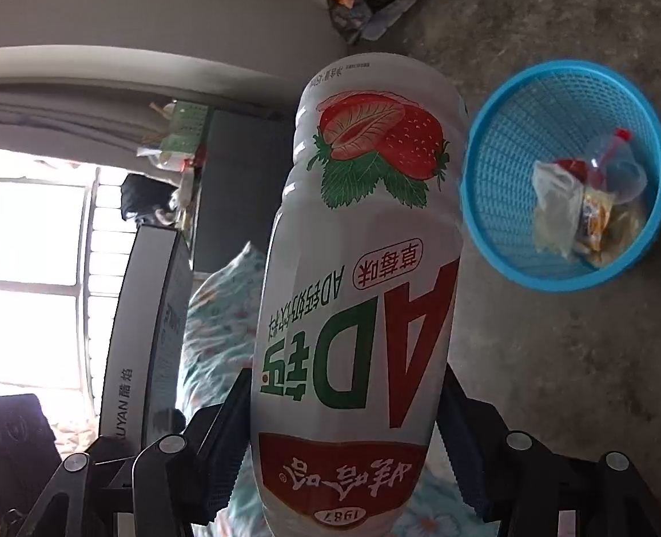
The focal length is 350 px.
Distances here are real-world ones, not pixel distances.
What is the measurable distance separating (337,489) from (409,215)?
2.92 inches

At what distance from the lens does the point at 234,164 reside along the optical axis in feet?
3.64

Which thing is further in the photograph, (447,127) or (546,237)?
(546,237)

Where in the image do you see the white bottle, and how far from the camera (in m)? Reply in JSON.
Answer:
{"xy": [362, 277], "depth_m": 0.084}

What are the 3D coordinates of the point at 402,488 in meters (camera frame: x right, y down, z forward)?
(0.020, 0.062, 0.085)

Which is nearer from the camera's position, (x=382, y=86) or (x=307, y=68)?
(x=382, y=86)

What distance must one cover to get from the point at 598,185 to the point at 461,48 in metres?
0.52

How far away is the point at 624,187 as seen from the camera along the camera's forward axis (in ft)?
0.97

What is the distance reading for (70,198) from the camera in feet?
6.59

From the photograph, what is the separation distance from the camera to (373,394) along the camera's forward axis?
0.08 metres

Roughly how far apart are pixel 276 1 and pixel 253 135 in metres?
0.52

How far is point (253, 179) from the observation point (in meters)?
1.14

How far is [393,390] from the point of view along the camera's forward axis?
82mm

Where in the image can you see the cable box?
(139,347)

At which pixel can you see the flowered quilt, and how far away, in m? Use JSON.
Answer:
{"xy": [219, 306], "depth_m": 0.590}

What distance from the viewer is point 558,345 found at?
448 mm

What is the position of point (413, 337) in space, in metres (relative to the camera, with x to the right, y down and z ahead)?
(0.021, 0.017, 0.085)

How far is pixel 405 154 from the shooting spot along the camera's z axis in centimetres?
9.0

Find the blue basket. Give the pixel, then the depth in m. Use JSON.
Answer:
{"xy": [500, 140], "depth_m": 0.374}

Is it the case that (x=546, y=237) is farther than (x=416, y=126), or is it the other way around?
(x=546, y=237)

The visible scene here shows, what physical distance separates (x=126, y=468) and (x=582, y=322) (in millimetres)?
551
